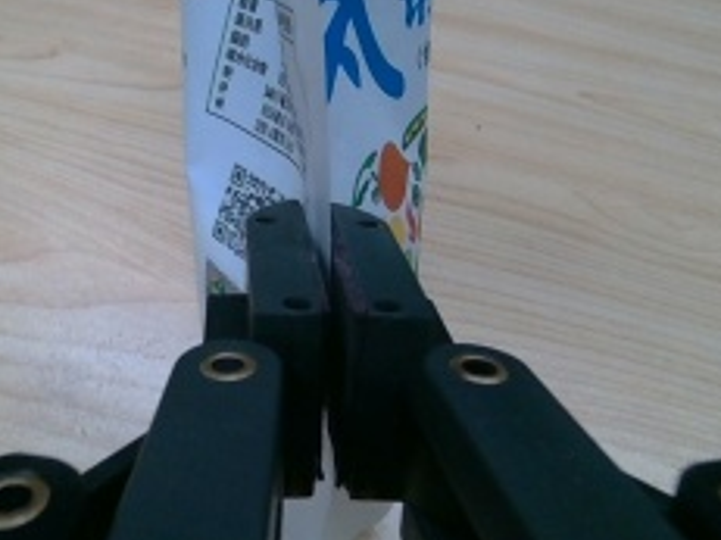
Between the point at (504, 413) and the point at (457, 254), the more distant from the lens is the point at (457, 254).
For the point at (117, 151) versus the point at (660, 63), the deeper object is the point at (660, 63).
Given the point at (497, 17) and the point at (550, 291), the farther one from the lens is the point at (497, 17).
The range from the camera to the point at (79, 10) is 12 in.
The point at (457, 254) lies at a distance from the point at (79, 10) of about 8 in.
